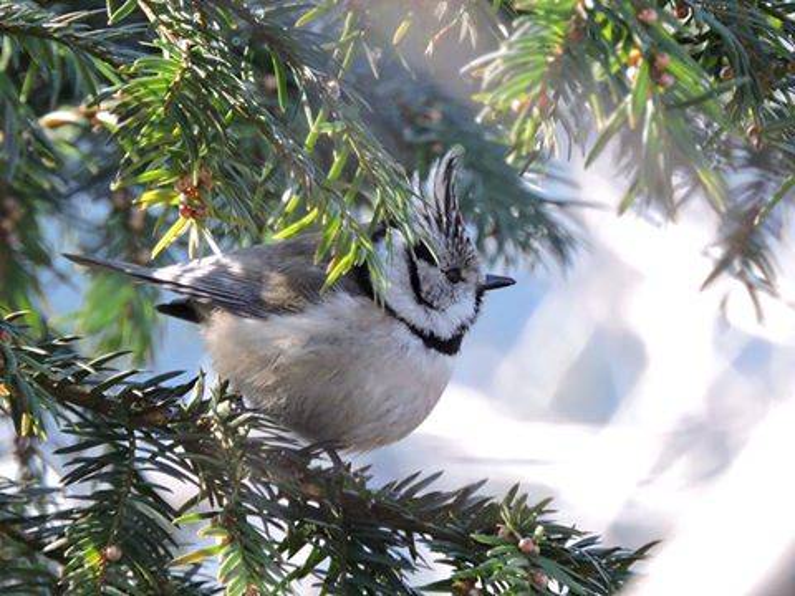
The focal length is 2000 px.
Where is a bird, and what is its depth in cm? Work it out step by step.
Pixel: (337, 326)
Edge pixels: (68, 257), (512, 283)
Size in the image = sqrt((512 - 68)^2 + (283 - 257)^2) = 445 px
Real size: about 11.0 cm
Depth = focal length * real size / size in the image = 2000 * 11.0 / 445 = 49.4 cm
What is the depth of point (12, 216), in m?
0.493
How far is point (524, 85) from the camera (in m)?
0.319
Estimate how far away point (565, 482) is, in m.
0.605
